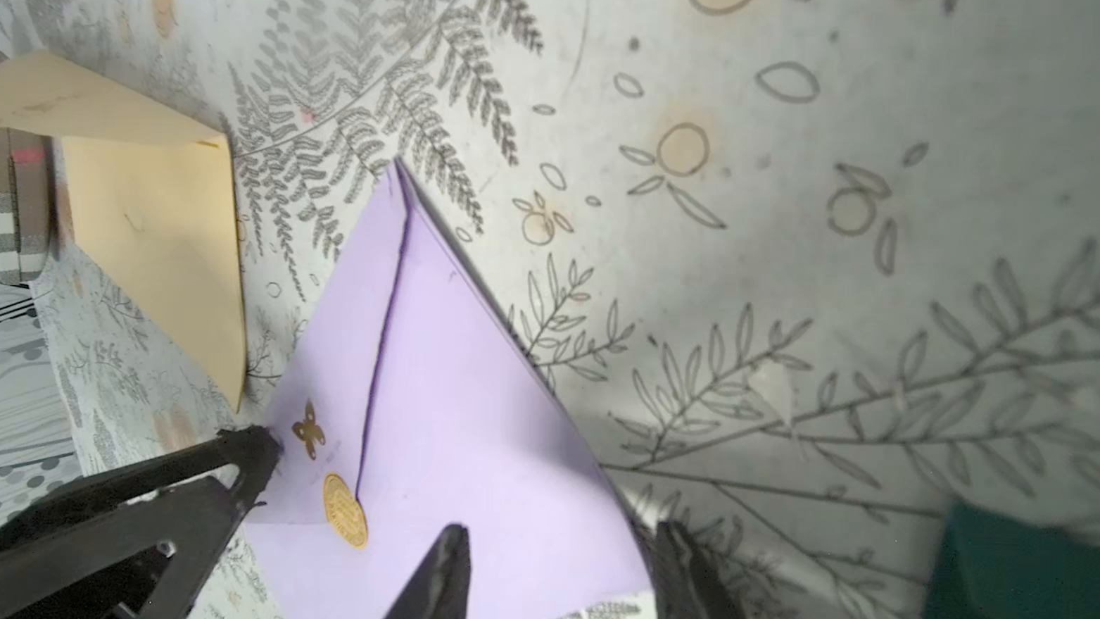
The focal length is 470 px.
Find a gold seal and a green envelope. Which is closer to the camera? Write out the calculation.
Gold seal: at (344, 513), depth: about 17.3 cm
Green envelope: at (1053, 618), depth: about 6.0 cm
Comparison: 6.0 < 17.3
Answer: green envelope
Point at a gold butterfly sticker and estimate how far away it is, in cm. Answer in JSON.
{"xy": [307, 430], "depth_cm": 17.6}
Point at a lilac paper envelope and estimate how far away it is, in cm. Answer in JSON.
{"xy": [471, 448], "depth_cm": 12.4}
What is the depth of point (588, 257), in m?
0.094
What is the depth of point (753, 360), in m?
0.079
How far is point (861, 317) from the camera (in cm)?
6.9
